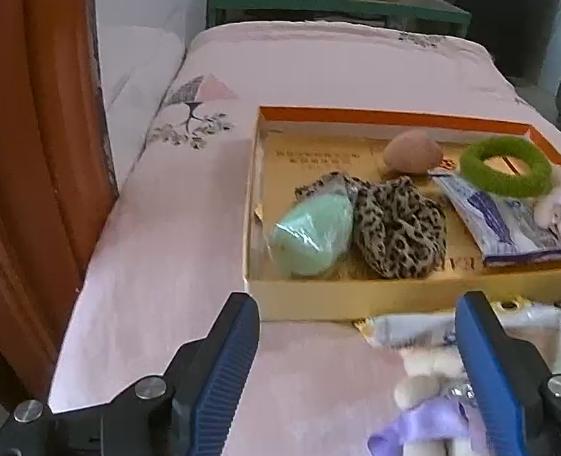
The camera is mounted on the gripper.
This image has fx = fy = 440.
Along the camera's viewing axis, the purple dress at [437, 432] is 16 centimetres out.
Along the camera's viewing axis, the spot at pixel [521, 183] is 29 centimetres out.
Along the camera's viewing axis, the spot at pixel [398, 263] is 27 centimetres out.
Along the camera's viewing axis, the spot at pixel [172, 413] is 8 centimetres out.
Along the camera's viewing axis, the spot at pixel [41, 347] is 33 centimetres out.
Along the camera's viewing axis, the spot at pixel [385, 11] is 116 centimetres out.
